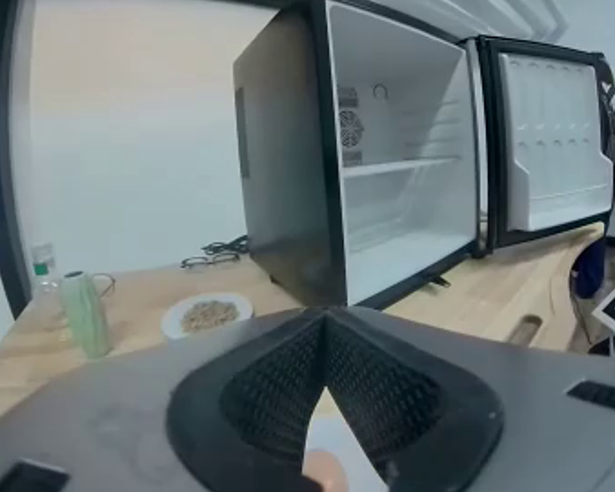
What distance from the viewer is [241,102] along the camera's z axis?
1.688 ft

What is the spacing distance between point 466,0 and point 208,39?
5.377 ft

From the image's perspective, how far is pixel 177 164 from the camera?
948 millimetres

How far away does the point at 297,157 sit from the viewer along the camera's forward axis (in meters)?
0.369

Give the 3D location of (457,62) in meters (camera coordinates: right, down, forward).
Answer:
(0.324, -0.372, 0.447)

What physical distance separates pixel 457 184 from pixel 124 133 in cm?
106.8

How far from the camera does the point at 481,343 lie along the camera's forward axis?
0.081m

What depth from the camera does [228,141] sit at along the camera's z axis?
1016 mm

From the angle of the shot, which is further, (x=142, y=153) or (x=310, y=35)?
(x=142, y=153)

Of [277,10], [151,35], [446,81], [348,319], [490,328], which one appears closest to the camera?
[348,319]

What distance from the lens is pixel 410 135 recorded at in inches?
24.23

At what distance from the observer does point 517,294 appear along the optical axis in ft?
1.362

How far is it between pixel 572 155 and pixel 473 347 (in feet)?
2.449

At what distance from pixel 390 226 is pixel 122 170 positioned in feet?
3.007

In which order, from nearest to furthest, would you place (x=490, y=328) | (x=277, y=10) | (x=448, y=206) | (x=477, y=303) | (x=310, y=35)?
1. (x=310, y=35)
2. (x=490, y=328)
3. (x=477, y=303)
4. (x=448, y=206)
5. (x=277, y=10)

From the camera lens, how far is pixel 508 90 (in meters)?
0.414

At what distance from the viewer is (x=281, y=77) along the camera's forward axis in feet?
1.154

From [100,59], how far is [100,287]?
81.1 cm

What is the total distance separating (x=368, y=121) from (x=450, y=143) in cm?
19.7

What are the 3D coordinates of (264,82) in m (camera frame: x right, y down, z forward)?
(-0.075, -0.269, 0.402)

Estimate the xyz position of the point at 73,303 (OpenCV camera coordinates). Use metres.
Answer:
(-0.319, 0.097, 0.327)

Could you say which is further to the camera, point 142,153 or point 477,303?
point 142,153
